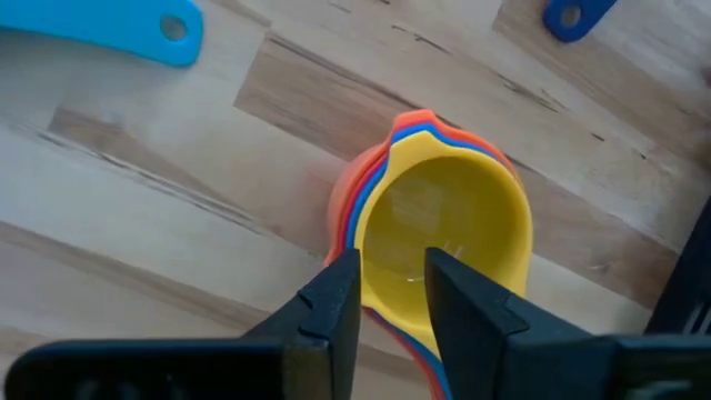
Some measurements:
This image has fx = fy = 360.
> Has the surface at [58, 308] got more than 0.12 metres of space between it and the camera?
yep
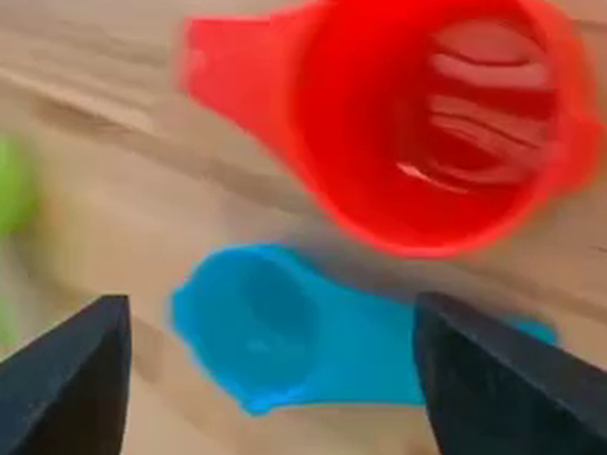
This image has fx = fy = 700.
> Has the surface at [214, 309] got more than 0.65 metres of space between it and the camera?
nope
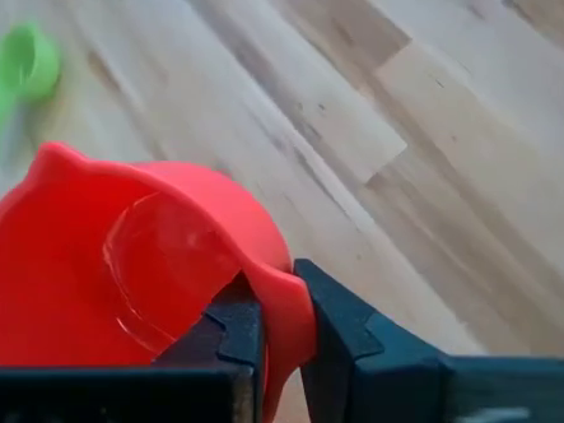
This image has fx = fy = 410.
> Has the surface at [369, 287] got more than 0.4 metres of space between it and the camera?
nope
